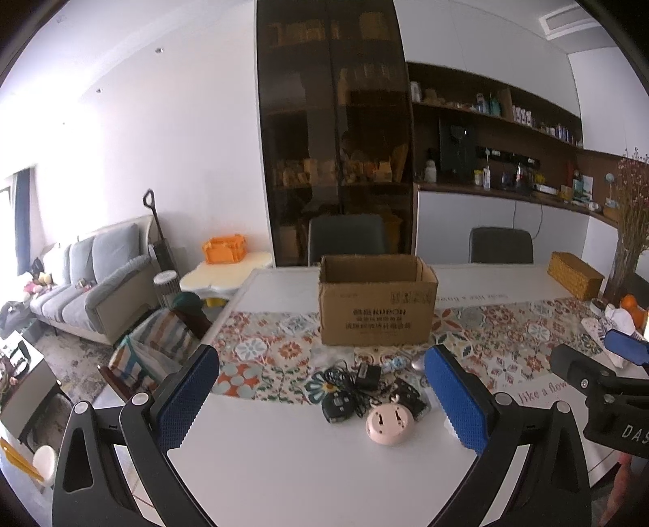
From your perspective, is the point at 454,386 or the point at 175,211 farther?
the point at 175,211

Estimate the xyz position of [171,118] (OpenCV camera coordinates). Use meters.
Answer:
(-1.238, -1.290, 1.470)

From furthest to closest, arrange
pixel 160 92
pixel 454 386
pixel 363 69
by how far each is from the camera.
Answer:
1. pixel 160 92
2. pixel 363 69
3. pixel 454 386

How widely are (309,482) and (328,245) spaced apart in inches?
40.23

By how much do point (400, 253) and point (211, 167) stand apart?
1512mm

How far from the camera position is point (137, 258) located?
5.438 ft

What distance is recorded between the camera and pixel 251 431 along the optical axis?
1.112ft

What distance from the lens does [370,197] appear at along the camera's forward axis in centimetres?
141.7

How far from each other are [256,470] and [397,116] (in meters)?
1.557

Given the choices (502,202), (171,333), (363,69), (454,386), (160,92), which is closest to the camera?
(454,386)

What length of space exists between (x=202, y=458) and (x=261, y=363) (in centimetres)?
24.1

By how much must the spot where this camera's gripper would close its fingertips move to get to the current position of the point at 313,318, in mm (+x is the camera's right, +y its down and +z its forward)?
(-22, 73, 500)

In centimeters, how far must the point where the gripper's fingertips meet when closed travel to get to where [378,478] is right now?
28.6

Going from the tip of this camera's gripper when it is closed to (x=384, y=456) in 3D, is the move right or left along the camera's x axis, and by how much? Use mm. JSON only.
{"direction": "right", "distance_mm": 92}

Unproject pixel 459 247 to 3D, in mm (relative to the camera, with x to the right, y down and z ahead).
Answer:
(788, -159, 1270)

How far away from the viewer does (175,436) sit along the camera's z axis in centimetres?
6.1

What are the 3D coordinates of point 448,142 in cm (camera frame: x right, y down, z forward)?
(84.1, -88.0, 132.6)

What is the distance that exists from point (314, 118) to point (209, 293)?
1.183 meters

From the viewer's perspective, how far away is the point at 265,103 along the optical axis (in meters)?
1.138

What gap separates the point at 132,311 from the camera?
158.3 centimetres

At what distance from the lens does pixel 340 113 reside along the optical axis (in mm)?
1156

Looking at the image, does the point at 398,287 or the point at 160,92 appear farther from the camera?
the point at 160,92

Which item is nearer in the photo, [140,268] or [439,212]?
[439,212]

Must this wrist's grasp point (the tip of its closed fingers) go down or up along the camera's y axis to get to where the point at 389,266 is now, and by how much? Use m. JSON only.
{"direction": "up", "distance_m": 0.056}

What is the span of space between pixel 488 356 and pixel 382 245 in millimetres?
808

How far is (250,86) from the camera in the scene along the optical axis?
1.374 meters

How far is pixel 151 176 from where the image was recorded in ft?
5.522
